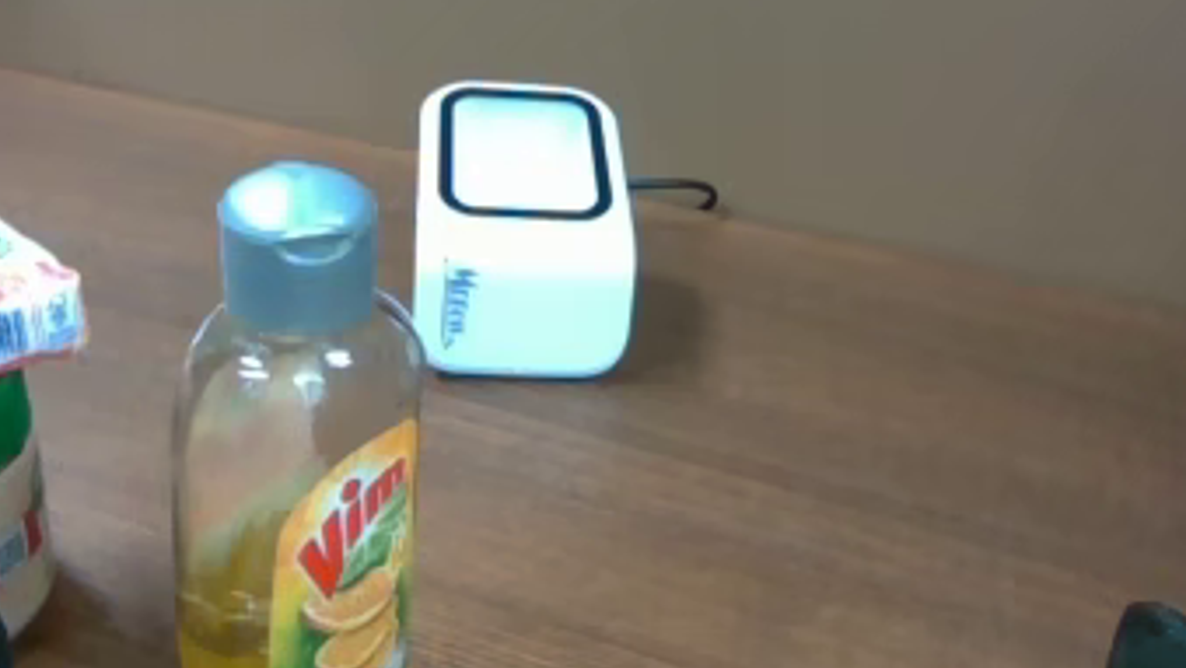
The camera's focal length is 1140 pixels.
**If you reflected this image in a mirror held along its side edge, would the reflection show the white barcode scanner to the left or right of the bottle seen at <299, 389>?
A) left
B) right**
A

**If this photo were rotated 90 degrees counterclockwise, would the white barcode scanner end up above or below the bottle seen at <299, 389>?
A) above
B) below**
A

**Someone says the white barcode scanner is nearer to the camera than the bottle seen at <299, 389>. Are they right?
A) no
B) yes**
A

